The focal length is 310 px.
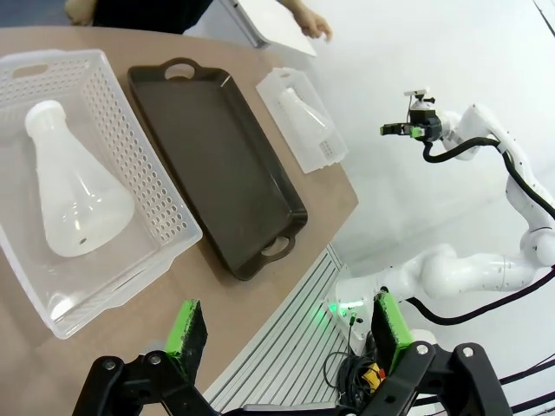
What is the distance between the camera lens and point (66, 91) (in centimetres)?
34.0

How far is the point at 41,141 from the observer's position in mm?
259

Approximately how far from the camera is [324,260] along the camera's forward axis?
1.026 m

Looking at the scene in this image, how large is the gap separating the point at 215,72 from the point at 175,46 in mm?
107

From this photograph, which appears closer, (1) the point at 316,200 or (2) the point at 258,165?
(2) the point at 258,165

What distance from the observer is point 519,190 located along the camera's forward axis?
0.643 meters

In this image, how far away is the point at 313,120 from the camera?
0.852 m

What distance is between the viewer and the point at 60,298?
268 millimetres

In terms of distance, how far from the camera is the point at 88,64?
0.327 meters

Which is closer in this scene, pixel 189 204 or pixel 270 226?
pixel 189 204

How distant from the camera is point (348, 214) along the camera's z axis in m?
0.946

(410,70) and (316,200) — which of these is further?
(410,70)

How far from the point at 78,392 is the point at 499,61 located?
1803 mm

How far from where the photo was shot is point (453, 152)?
75.6cm

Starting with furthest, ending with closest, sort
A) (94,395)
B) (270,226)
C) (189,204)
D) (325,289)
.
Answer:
(325,289) → (270,226) → (189,204) → (94,395)

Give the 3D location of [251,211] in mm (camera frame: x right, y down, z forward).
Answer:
(-47, 0, 578)

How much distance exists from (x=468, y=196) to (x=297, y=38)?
3.949 ft

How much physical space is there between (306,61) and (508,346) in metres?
2.088

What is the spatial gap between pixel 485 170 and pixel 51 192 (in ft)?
5.714

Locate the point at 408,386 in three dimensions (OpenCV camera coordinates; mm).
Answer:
(37, 49, 74)

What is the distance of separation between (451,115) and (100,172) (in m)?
0.896

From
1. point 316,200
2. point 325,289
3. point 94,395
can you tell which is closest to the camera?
point 94,395

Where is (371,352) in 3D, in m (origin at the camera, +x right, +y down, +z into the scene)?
(0.332, 0.496, 1.001)
